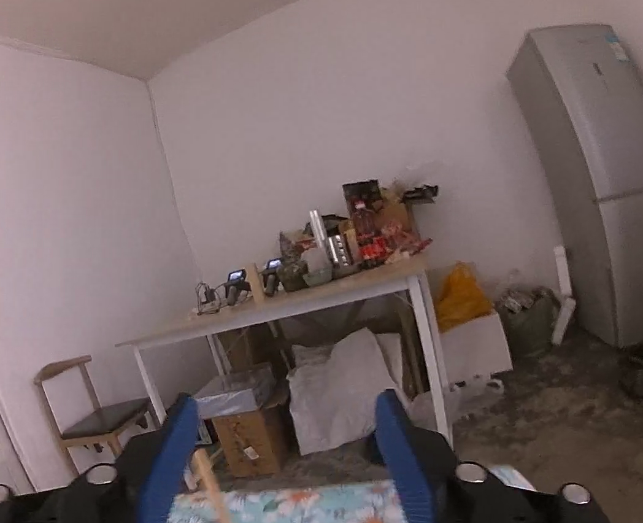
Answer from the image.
**Which sits further from the lens, the point at 601,239 or the point at 234,158?
Options: the point at 601,239 | the point at 234,158**
the point at 234,158

**Which has the lower depth value, the point at 432,280 or the point at 594,363?
Options: the point at 432,280 | the point at 594,363**
the point at 594,363

**Depth of the point at 46,172 from the viewer?
Options: 1.70m | 0.83m**
1.70m

**Of the two, the point at 204,223 and the point at 338,53, which one is farther back?
Options: the point at 204,223 | the point at 338,53**
the point at 204,223

